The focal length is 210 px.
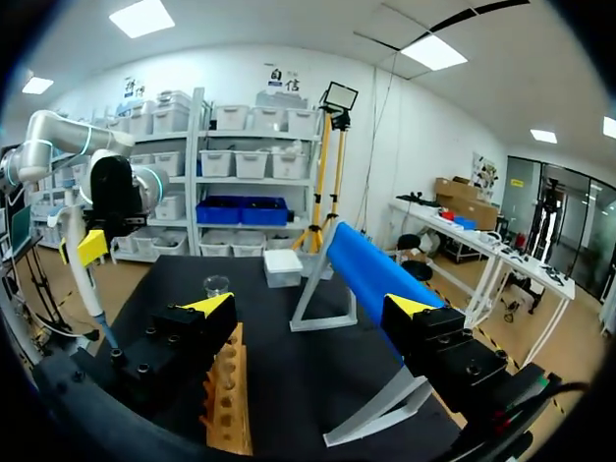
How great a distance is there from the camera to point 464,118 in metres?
2.61

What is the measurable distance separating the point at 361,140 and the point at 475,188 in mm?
2453

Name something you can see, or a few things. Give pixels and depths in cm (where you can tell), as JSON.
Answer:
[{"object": "blue bar", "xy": [371, 279], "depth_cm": 24.1}, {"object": "small glass beaker", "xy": [215, 285]}, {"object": "rack", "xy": [226, 386], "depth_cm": 21.0}]

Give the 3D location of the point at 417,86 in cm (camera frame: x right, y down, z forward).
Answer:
(165.9, -217.4, 226.3)

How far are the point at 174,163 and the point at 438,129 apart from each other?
3648mm

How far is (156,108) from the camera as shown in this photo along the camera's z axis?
130.0cm

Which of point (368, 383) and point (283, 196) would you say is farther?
point (283, 196)

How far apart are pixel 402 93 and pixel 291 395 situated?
129.85 inches

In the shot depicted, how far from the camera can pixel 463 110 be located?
255.3 cm

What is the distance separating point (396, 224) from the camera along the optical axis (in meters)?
2.82

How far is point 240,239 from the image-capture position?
2125 millimetres

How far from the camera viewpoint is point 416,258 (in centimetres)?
206.8

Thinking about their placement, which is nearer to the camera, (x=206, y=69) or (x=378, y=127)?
(x=206, y=69)

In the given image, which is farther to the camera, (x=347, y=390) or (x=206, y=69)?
(x=206, y=69)

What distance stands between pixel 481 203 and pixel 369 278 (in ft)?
10.64

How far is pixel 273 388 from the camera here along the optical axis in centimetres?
29.0

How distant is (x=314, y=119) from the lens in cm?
166.8

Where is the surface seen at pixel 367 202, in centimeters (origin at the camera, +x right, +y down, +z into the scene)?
(79.6, -37.0, 266.3)
